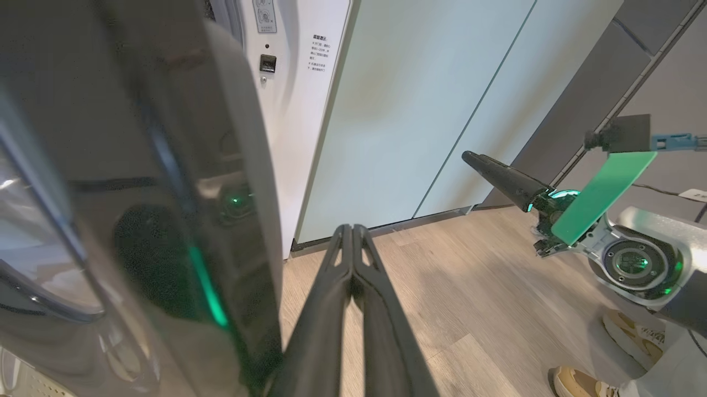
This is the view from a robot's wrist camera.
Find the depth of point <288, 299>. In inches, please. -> 25.3 in
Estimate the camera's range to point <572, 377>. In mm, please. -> 682 mm
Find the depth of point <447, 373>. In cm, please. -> 61.1 cm
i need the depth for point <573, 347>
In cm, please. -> 79.8 cm
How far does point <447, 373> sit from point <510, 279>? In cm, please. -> 49.4 cm
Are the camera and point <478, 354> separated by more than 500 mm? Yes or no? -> yes
